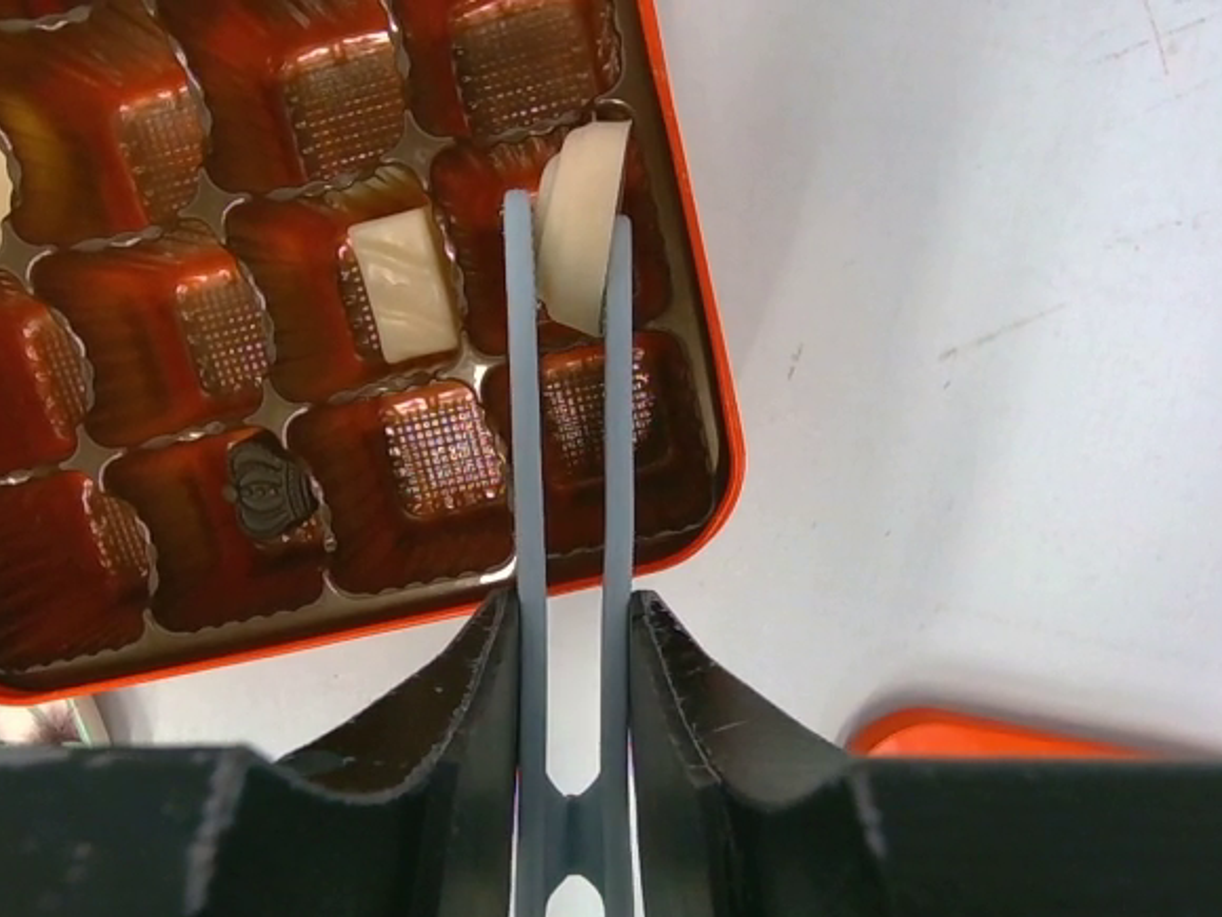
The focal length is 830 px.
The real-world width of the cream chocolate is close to 14 millimeters.
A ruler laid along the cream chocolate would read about 36 millimeters.
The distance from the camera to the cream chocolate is 148 millimeters.
